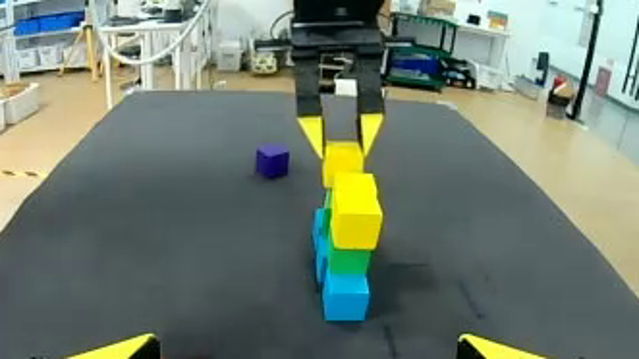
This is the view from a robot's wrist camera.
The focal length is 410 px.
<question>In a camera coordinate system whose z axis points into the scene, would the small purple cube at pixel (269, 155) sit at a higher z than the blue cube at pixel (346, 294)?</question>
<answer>Yes</answer>
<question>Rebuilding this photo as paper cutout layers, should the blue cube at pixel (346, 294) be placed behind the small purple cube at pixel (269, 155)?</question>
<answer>No</answer>
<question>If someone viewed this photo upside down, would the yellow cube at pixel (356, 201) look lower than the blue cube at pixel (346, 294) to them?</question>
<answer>Yes</answer>
